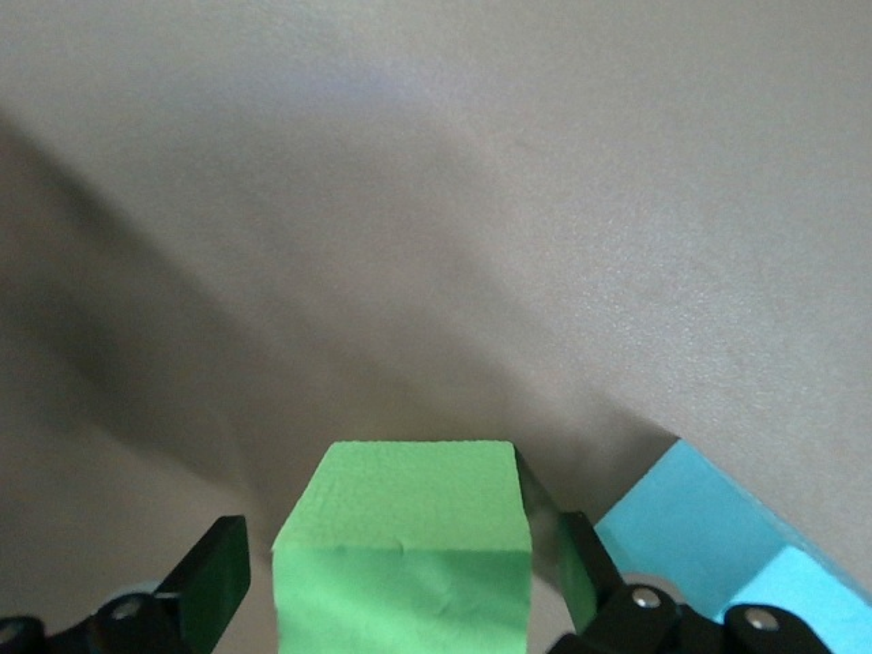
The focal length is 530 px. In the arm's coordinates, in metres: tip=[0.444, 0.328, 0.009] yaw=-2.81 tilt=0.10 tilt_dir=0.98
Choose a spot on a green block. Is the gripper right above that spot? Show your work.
Green block: pixel (401, 551)
Spot straight below the gripper: (404, 521)
Offset right in the picture ≈ 0.005 m
Offset up in the picture ≈ 0.017 m (measured parallel to the ground, though from here the point appears below the landing spot)
Picture right, in the arm's axes = (cos(yaw), sin(yaw)) = (cos(-2.81), sin(-2.81)) = (-0.946, -0.326)
Picture up, in the arm's axes = (-sin(yaw), cos(yaw)) = (0.326, -0.946)
Move = offset right × picture right + offset up × picture up = 0.005 × (-0.946, -0.326) + 0.017 × (0.326, -0.946) = (0.001, -0.018) m
Target = tip + move = (0.444, 0.328) + (0.001, -0.018) = (0.445, 0.310) m
Distance to move = √(0.001² + (-0.018)²) = 0.018 m
Lined up (within 0.02 m)? 0.018 < 0.02, so yes
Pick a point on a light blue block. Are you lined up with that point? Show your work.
Light blue block: pixel (688, 527)
Spot straight below the gripper: (404, 521)
Offset right in the picture ≈ 0.079 m
Offset up in the picture ≈ 0.010 m
Picture right, in the arm's axes = (cos(yaw), sin(yaw)) = (cos(-2.81), sin(-2.81)) = (-0.946, -0.326)
Picture up, in the arm's axes = (-sin(yaw), cos(yaw)) = (0.326, -0.946)
Move = offset right × picture right + offset up × picture up = 0.079 × (-0.946, -0.326) + 0.010 × (0.326, -0.946) = (-0.071, -0.035) m
Target = tip + move = (0.444, 0.328) + (-0.071, -0.035) = (0.373, 0.293) m
Distance to move = √((-0.071)² + (-0.035)²) = 0.079 m
Lined up (within 0.02 m)? 0.079 ≥ 0.02, so no
